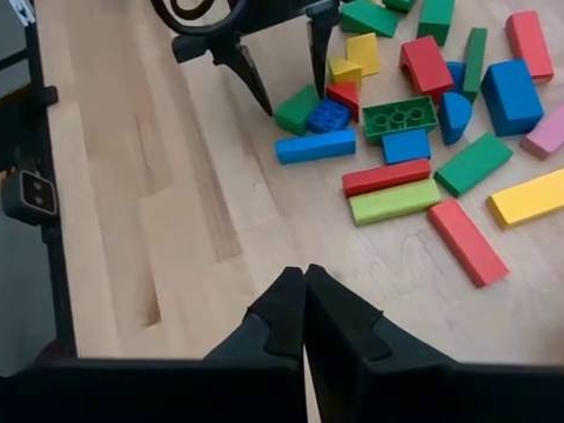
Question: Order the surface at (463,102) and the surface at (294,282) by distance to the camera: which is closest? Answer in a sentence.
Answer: In this photo, of the surface at (463,102) and the surface at (294,282), the one closer to the camera is the surface at (294,282).

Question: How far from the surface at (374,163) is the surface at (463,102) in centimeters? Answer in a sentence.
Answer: As the crow flies, the surface at (463,102) to the surface at (374,163) is 9.3 cm.

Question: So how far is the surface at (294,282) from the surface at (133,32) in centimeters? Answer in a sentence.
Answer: The distance of the surface at (294,282) from the surface at (133,32) is about 51.8 cm.

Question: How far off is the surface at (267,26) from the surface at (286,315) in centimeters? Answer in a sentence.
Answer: As the crow flies, the surface at (286,315) to the surface at (267,26) is 33.0 cm.

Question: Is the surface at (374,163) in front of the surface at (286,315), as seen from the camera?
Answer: no

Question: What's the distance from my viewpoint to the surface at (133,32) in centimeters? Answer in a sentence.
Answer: The camera's distance to the surface at (133,32) comes out to 49.5 cm.

